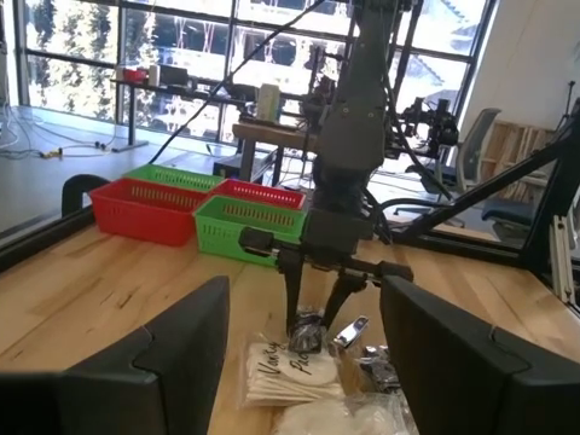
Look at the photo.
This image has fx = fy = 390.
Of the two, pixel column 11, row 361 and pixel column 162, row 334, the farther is pixel column 11, row 361.
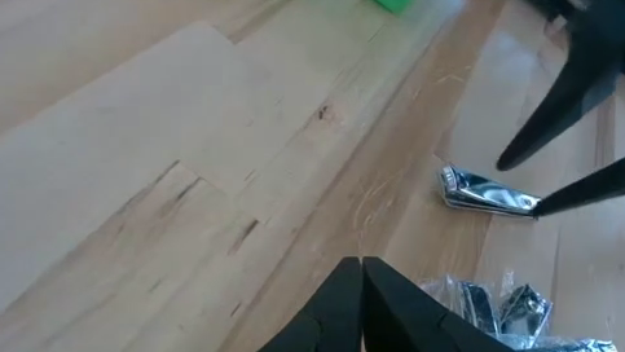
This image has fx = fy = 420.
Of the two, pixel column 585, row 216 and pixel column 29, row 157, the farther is pixel column 585, row 216.
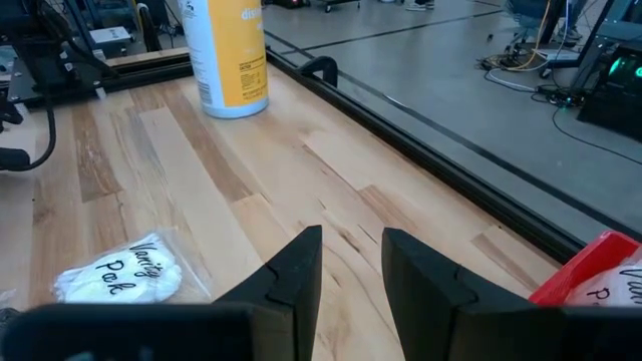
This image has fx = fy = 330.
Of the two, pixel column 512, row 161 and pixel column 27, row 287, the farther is pixel column 512, row 161.
